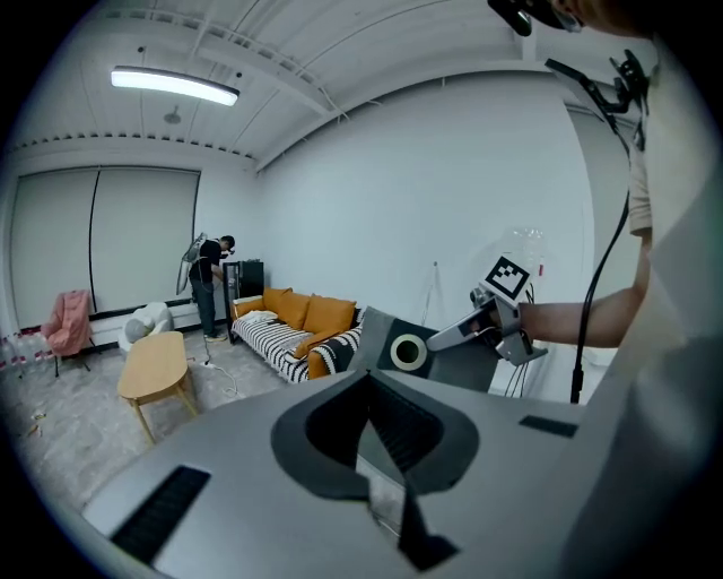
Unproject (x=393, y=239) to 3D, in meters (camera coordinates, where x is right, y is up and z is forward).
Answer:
(0.233, 0.395, 1.327)

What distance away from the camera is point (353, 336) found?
1.182 metres

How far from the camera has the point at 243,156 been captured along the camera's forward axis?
2172 mm

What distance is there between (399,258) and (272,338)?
128.4 centimetres

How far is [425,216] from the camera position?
1168 mm

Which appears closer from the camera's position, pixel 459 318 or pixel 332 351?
pixel 332 351

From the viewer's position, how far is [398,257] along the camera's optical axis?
1.324 m

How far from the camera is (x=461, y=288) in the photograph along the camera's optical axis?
3.577 ft

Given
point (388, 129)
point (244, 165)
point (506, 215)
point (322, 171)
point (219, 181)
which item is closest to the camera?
point (506, 215)

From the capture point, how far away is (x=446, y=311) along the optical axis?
1162 mm

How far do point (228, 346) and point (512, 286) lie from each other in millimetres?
2565

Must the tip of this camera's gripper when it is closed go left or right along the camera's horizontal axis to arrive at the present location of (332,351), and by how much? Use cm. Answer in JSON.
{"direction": "left", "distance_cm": 20.2}

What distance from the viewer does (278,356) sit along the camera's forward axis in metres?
1.170

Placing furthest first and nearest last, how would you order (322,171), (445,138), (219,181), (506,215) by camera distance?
(219,181) → (322,171) → (445,138) → (506,215)

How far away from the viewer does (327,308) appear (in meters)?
1.477

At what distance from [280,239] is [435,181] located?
206.4 cm

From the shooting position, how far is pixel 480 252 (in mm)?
990

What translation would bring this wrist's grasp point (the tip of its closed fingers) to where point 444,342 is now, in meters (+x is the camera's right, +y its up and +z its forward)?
(0.112, -0.027, 0.128)

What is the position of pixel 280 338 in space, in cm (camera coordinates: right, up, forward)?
(-73.4, -44.0, 138.6)

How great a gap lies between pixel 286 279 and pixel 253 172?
2.179 metres

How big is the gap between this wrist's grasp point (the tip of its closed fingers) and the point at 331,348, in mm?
974

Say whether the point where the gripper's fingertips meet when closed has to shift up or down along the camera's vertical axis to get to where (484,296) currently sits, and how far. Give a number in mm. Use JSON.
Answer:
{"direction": "up", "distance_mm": 41}

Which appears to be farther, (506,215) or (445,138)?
(445,138)

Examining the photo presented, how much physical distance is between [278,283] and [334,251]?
1235mm

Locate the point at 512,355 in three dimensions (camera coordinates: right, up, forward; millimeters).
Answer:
(209, -95, 189)

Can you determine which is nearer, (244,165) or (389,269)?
(389,269)

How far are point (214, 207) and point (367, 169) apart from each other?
2.491m
